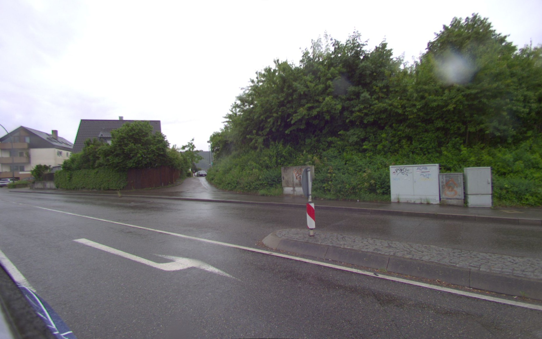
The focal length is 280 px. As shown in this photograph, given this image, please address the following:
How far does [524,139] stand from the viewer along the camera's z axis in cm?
1358

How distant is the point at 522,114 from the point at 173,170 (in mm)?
24308

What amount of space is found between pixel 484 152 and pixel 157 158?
2133cm

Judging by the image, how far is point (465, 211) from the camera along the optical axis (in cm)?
1044

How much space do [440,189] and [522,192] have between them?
8.85 ft

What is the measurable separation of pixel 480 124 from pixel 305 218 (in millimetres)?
9188

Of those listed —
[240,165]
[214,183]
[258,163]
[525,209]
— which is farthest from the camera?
[214,183]

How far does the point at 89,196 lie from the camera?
2091cm

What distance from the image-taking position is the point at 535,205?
1024cm

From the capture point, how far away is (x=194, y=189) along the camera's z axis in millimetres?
21571

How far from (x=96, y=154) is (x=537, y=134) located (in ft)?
96.4

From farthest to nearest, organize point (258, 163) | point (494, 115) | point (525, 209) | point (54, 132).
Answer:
point (54, 132)
point (258, 163)
point (494, 115)
point (525, 209)

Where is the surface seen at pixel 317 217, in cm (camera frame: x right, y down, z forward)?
(261, 243, 1444)

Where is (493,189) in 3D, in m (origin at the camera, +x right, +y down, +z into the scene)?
(8.28, 0.74, 10.31)

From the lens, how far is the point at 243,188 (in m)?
17.6

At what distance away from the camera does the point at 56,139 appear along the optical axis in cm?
6403

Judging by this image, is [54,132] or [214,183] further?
[54,132]

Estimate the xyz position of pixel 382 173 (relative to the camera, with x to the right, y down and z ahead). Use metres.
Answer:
(5.22, 0.19, 12.74)

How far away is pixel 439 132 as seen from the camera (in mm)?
14043

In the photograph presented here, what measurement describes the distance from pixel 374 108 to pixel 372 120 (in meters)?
0.79

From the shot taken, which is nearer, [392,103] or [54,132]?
[392,103]

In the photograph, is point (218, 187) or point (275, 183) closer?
point (275, 183)

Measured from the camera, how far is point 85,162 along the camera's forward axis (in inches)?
993
